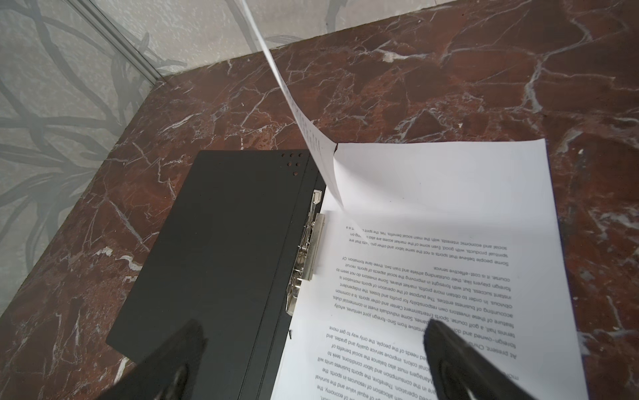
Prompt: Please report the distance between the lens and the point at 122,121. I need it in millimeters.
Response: 665

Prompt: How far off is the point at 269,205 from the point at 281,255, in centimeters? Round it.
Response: 7

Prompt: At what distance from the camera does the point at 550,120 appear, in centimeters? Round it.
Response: 23

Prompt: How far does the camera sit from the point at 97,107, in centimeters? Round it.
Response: 61

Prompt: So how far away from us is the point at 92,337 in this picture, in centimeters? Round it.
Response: 33

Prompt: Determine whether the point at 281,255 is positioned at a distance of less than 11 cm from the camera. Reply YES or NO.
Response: NO

